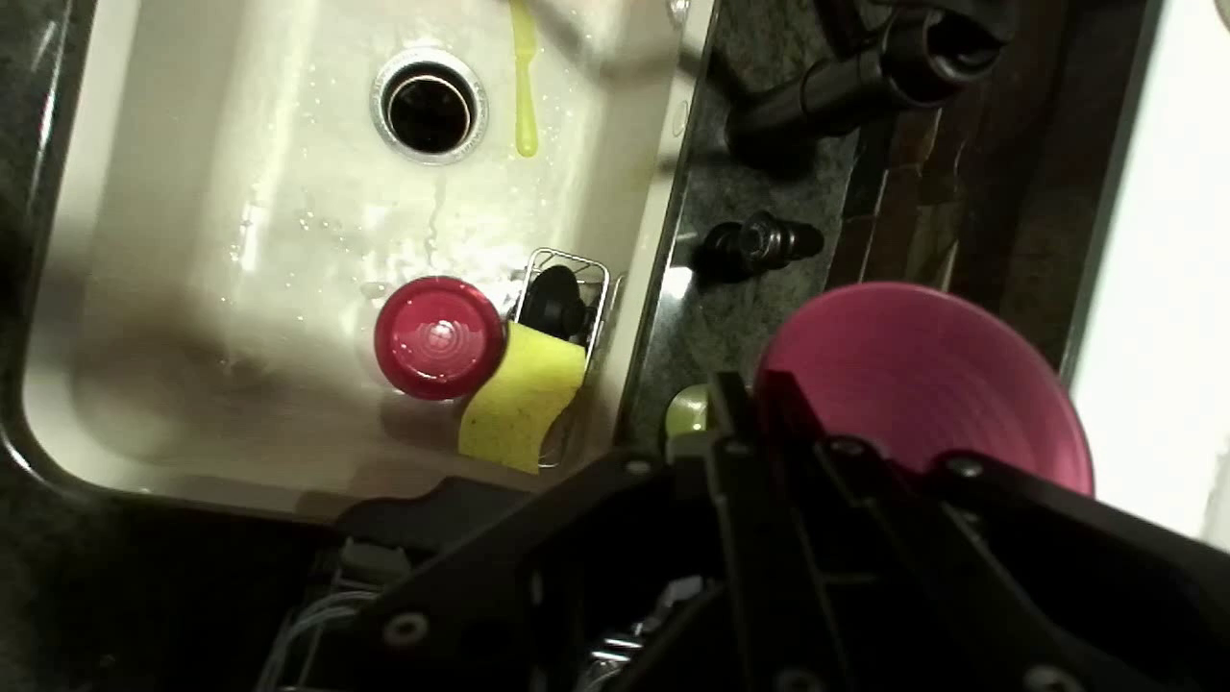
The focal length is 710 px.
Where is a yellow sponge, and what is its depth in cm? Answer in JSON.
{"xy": [514, 409], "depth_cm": 58.0}
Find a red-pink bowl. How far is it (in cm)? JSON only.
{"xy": [924, 381], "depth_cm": 17.5}
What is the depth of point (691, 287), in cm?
55.8
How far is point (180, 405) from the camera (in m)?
0.576
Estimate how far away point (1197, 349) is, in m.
0.337
